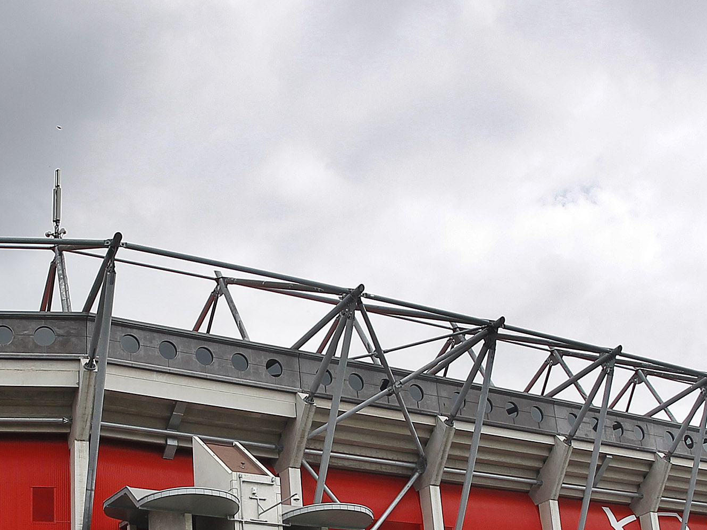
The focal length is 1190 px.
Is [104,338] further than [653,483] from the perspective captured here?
No

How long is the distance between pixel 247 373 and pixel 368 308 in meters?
5.86

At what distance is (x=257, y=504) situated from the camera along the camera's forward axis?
44.0 m

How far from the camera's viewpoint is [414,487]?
55.7 m

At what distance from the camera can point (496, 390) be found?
5764 cm

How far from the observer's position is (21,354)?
45.2 m

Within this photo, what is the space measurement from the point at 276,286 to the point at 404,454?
11.2 m

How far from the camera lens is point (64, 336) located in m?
46.1

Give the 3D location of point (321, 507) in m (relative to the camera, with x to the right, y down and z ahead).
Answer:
(-1.20, 9.22, 44.55)

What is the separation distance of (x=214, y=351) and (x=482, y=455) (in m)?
15.4

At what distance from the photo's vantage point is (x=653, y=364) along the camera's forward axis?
61.0m

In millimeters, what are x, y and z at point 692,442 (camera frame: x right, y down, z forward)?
(17959, 9603, 65014)

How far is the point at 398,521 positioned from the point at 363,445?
3952 millimetres

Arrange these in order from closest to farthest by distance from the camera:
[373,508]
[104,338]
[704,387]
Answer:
[104,338] → [373,508] → [704,387]

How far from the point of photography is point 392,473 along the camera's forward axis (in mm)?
55455

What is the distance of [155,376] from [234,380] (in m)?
3.77

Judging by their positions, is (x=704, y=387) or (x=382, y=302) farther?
(x=704, y=387)

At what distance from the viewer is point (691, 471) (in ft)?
209

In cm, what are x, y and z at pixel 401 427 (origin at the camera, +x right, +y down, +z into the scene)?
(216, 750, 5454)

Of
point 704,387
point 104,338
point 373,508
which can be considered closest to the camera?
point 104,338

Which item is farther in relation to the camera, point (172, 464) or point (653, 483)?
point (653, 483)

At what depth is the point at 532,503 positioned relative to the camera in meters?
60.0

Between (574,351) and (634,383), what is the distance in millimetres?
5270
